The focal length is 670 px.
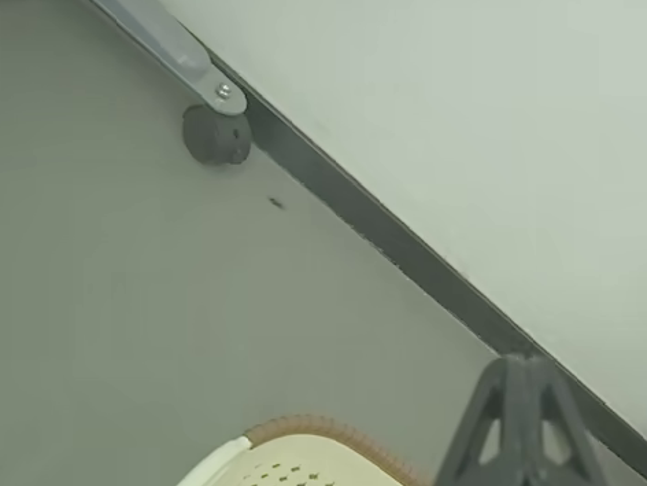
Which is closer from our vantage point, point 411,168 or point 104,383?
point 104,383

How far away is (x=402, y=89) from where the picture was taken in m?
0.666

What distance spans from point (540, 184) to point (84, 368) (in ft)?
1.409

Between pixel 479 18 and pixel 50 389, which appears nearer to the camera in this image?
pixel 50 389

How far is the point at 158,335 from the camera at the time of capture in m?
0.578

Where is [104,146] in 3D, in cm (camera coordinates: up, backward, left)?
(8.1, -66.8, 18.3)

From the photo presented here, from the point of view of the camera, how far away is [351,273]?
0.733 m

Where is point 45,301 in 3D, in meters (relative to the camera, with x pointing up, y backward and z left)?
(-0.046, -0.551, 0.198)

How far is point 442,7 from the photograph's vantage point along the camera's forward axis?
61.0 centimetres

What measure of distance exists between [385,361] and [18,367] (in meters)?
0.320

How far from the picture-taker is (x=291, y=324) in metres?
0.652

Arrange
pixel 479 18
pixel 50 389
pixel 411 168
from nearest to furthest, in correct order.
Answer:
1. pixel 50 389
2. pixel 479 18
3. pixel 411 168

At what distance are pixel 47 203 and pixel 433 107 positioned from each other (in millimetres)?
339

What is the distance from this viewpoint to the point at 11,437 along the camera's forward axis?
18.87 inches

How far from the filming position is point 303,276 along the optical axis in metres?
0.694

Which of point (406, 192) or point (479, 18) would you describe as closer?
point (479, 18)

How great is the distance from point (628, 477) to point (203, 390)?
52.9 centimetres

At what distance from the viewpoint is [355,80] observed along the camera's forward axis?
685 millimetres

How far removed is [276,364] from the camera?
0.616 meters

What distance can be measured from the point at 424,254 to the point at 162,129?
0.284 m

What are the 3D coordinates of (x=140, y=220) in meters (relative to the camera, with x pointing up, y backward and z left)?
(0.017, -0.638, 0.150)

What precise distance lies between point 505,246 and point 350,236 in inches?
6.86

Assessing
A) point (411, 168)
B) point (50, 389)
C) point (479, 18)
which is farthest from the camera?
point (411, 168)
